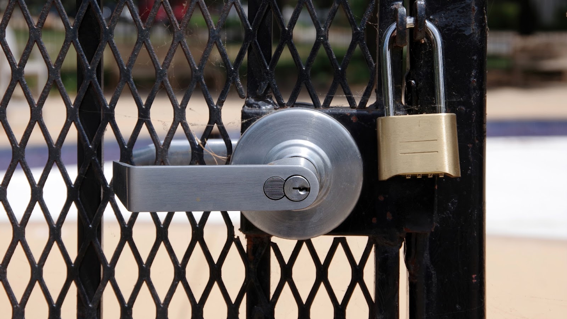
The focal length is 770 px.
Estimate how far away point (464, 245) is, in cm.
52.8
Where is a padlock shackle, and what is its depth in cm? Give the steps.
Location: (436, 66)
Endpoints: (393, 114), (426, 20)
Size in the image = sqrt((426 - 393)^2 + (114 - 20)^2) = 100 px
Actual size: about 6.5 cm
Depth = focal length * actual size / size in the image = 770 * 6.5 / 100 = 50.0 cm
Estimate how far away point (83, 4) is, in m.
0.54
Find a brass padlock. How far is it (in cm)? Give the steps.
Location: (416, 130)
Endpoints: (410, 16), (420, 176)
Size in the image = sqrt((420 - 410)^2 + (176 - 16)^2) = 160 px
Actual size: about 10.0 cm
Depth = focal length * actual size / size in the image = 770 * 10.0 / 160 = 48.1 cm
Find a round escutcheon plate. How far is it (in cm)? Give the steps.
Location: (316, 150)
Endpoints: (282, 109), (330, 230)
Size in the image = sqrt((330 - 282)^2 + (230 - 109)^2) = 130 px
Actual size: about 8.5 cm
Depth = focal length * actual size / size in the image = 770 * 8.5 / 130 = 50.3 cm
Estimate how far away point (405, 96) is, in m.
0.53
